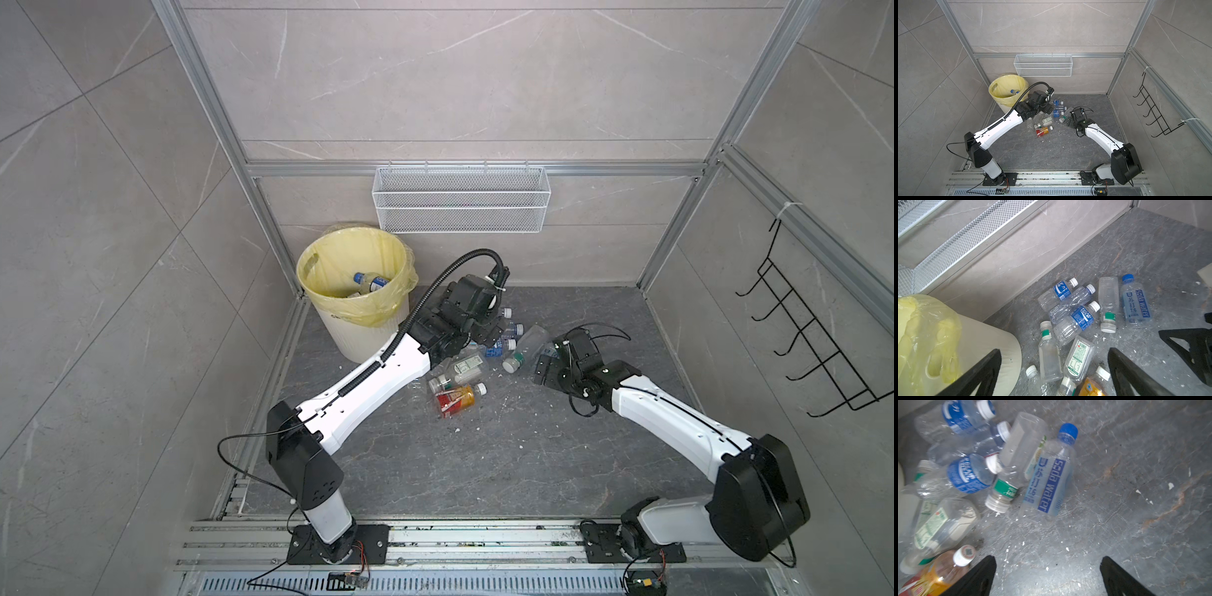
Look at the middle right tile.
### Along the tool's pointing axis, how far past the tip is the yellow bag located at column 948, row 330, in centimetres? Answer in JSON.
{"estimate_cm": 8.0}

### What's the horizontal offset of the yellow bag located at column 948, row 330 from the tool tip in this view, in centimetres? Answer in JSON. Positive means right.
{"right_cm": -17.8}

